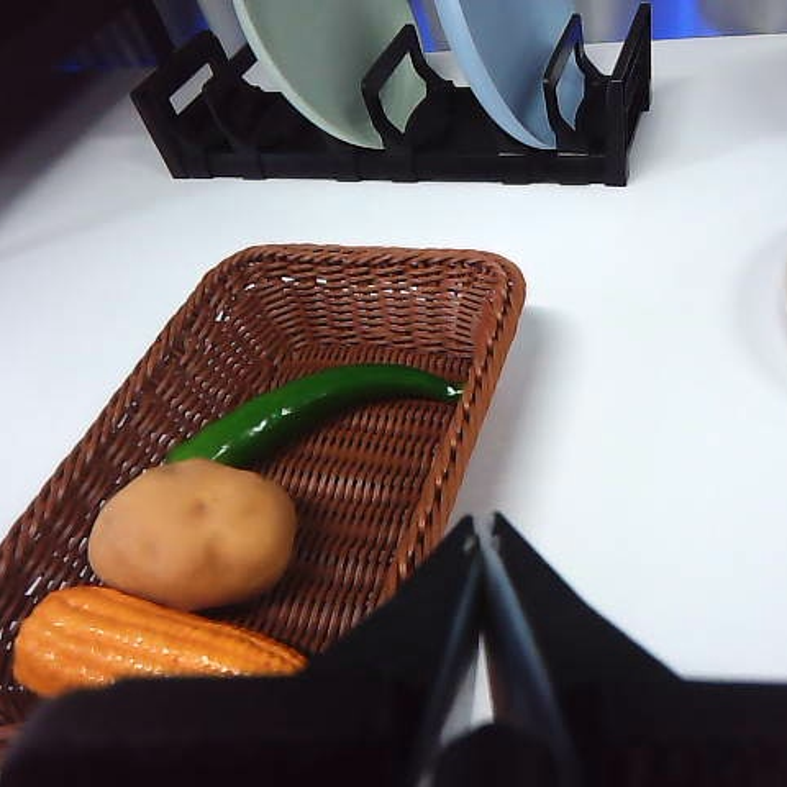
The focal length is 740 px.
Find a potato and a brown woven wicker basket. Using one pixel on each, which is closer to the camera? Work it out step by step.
Potato: pixel (199, 533), depth: about 31.3 cm
Brown woven wicker basket: pixel (282, 312), depth: about 47.1 cm
Depths: 31.3 < 47.1
Answer: potato
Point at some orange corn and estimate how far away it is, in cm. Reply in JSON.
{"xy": [89, 635], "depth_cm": 30.2}
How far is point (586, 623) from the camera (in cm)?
9.1
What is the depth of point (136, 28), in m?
0.855
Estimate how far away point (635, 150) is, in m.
0.593
